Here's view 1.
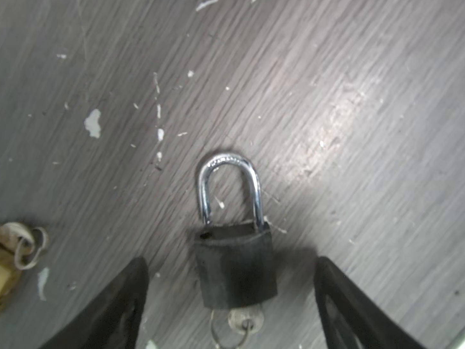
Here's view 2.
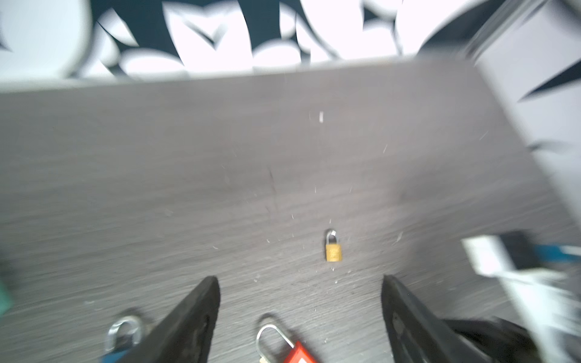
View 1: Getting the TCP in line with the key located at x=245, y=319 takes 0.3 inches right and 1.0 inches down.
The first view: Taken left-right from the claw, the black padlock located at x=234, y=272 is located 0.1 inches right.
